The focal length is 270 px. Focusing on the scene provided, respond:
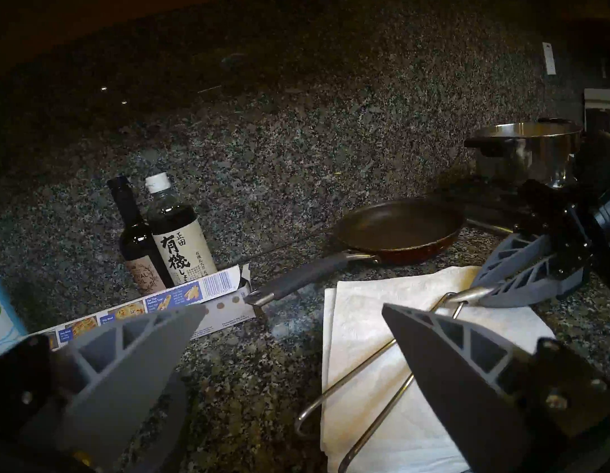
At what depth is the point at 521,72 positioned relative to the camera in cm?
67.9

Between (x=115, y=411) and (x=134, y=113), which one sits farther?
(x=134, y=113)

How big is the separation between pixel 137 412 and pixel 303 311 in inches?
11.42

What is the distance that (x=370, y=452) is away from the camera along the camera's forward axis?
0.474ft

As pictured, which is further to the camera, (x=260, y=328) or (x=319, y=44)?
(x=319, y=44)

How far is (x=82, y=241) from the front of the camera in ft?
1.34

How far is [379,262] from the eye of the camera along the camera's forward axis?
0.39 metres

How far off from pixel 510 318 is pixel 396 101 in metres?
0.50

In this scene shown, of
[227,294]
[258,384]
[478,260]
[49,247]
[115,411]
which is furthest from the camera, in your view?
[49,247]

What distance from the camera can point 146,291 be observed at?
1.323 feet

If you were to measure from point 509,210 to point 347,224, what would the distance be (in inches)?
10.59

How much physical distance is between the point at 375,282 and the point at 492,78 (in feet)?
2.37

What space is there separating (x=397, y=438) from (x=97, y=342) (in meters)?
0.16

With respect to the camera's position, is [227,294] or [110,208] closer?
[227,294]

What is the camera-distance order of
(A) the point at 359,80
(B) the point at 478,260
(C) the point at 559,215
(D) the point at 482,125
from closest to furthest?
(C) the point at 559,215
(B) the point at 478,260
(A) the point at 359,80
(D) the point at 482,125

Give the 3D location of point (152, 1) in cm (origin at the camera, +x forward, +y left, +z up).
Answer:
(31.9, 22.1, 34.4)

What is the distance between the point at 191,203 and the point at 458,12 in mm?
751

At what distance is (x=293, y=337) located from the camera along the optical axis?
0.31m

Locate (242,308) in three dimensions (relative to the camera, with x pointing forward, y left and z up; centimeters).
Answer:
(34.4, 7.9, -9.3)

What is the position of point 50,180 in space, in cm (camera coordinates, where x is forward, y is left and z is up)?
(36.5, 40.8, 9.0)

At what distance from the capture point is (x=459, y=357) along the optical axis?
0.219 feet

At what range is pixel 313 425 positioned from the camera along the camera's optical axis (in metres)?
0.21

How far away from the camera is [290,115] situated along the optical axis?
0.48 m
